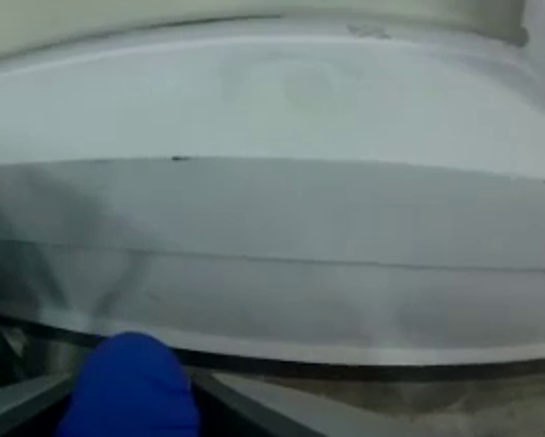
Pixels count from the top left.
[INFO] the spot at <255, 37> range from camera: 29.3 centimeters
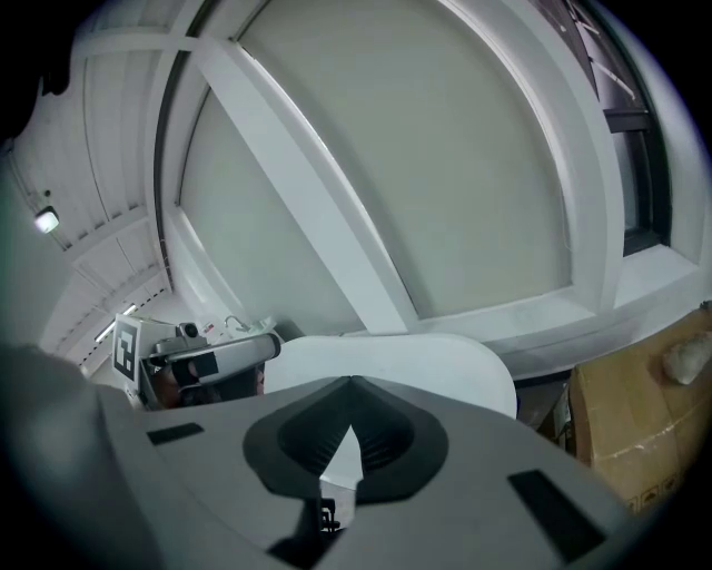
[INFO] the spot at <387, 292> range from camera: 68.9 centimeters
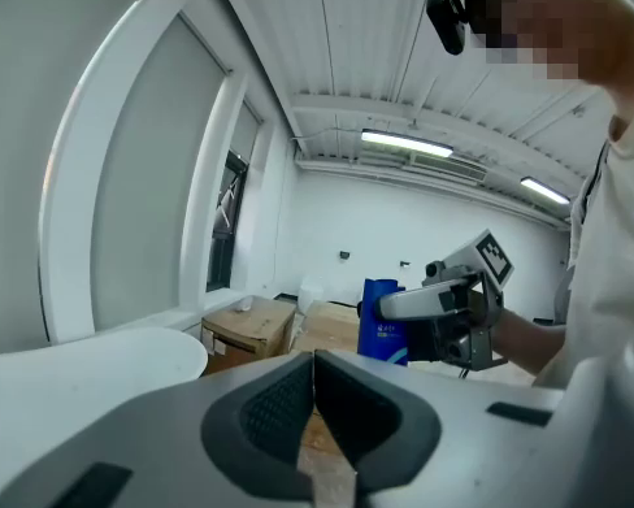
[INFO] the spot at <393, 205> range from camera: 350.1 centimeters
